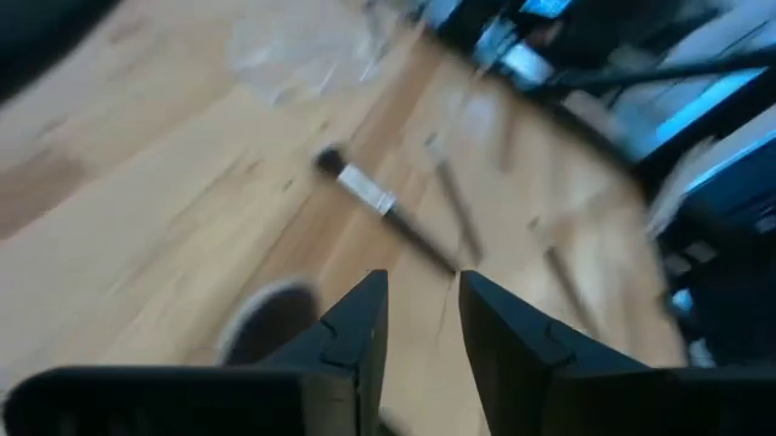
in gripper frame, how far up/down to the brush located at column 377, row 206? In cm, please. Down 4.1 cm.
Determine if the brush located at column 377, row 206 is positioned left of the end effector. Yes.
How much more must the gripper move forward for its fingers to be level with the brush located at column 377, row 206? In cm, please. Approximately 20.5 cm.
